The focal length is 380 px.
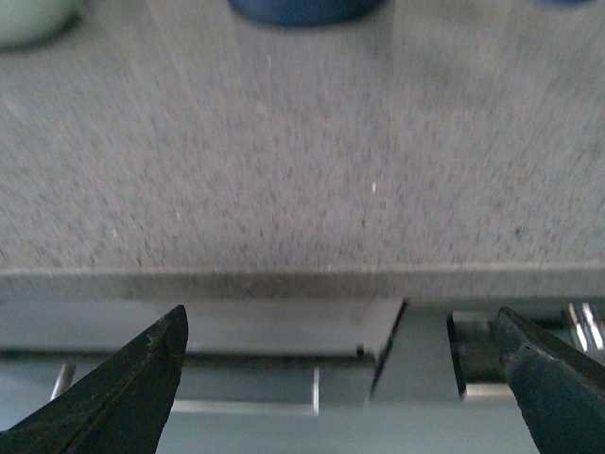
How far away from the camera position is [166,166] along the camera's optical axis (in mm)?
241

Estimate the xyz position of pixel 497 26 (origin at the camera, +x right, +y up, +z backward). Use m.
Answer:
(0.154, 0.162, -0.294)

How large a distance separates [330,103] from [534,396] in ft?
0.717

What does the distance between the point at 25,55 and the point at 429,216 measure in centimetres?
36.8

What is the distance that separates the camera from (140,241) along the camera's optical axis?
0.212 meters

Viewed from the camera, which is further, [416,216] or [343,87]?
[343,87]

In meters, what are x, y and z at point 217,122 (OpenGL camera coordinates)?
(-0.059, 0.075, -0.259)

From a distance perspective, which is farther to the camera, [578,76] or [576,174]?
[578,76]

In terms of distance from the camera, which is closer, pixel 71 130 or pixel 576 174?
pixel 576 174

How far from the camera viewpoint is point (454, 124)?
0.788ft

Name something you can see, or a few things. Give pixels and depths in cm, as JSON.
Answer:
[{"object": "green bowl", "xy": [28, 19], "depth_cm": 29.8}]

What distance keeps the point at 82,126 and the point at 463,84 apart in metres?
0.272

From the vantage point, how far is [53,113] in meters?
0.281

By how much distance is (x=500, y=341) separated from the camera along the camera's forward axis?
0.098 meters

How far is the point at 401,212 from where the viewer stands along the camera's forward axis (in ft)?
0.681

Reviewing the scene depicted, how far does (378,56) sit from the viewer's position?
11.22 inches

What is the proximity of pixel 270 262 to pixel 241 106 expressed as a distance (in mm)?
128

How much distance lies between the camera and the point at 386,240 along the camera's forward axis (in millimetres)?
199
